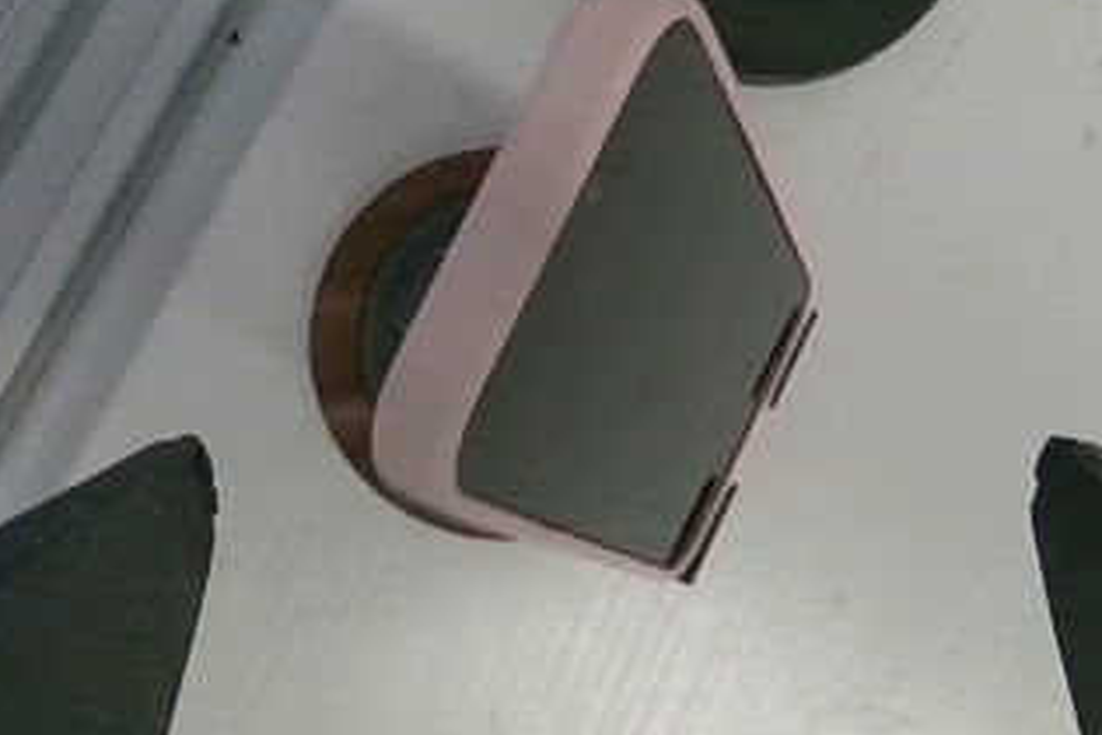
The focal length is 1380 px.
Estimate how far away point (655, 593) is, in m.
0.34
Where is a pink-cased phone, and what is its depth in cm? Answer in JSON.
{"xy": [624, 19], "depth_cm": 16.3}
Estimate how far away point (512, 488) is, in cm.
18.0
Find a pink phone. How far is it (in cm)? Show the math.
Location: (571, 292)
Endpoints: (494, 532), (712, 35)
Apparent size = sqrt((712 - 494)^2 + (532 - 35)^2) = 543 px
Physical size ≈ 7.1 cm
Depth = focal length * physical size / apparent size = 1380 * 7.1 / 543 = 18.0 cm
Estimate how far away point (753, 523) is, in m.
0.34
